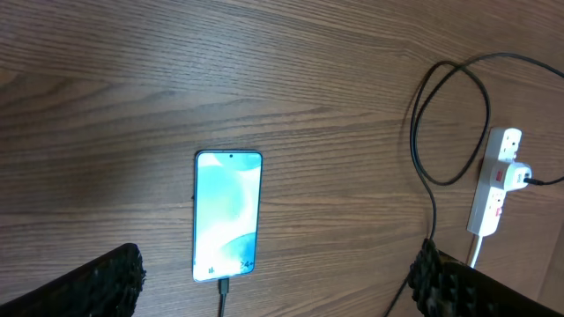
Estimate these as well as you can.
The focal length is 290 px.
Query: From where this photo was taken, how far away is the phone near <227, 173> (mm)? Answer in JSON.
Result: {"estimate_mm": 319}
Query: For the phone near <227, 173>, what's the left/right correction for the gripper (mm)? Answer in JSON. Positive means right.
Result: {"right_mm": -61}
